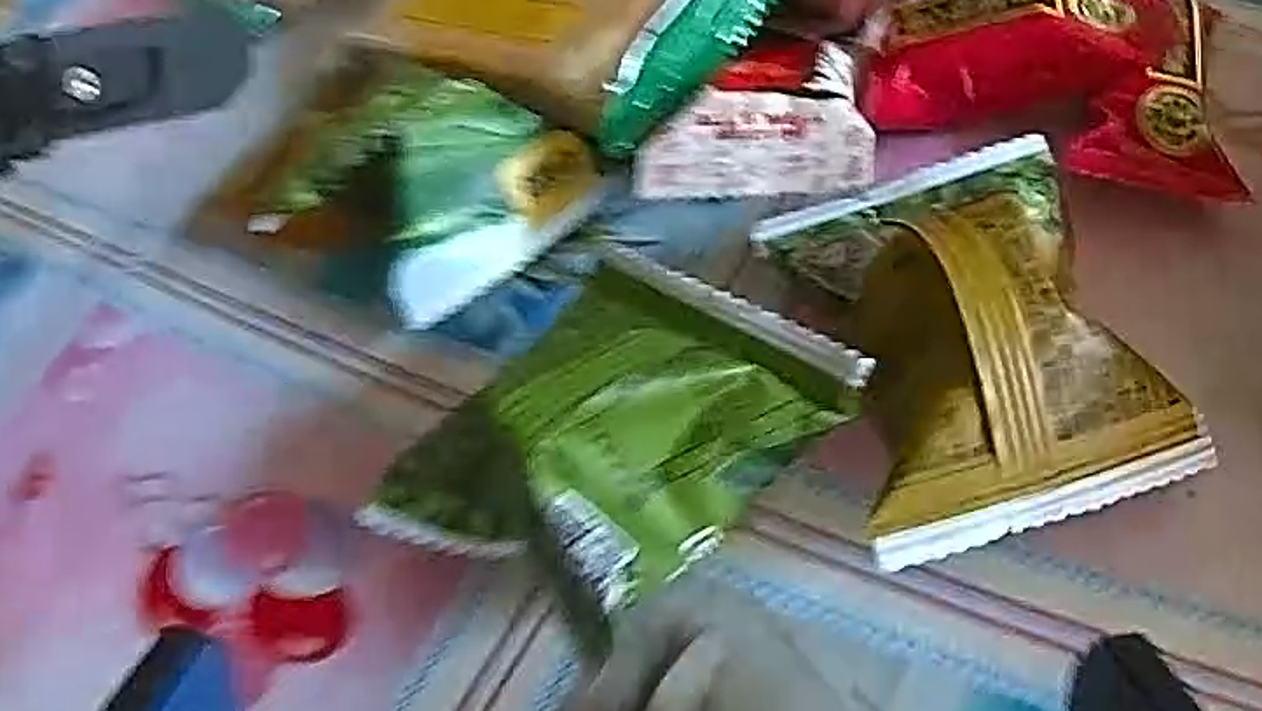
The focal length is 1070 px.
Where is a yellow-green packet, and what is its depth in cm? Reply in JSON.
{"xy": [662, 400], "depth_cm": 14.7}
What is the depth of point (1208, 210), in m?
0.177
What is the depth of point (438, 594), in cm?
16.4
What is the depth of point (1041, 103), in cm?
18.7
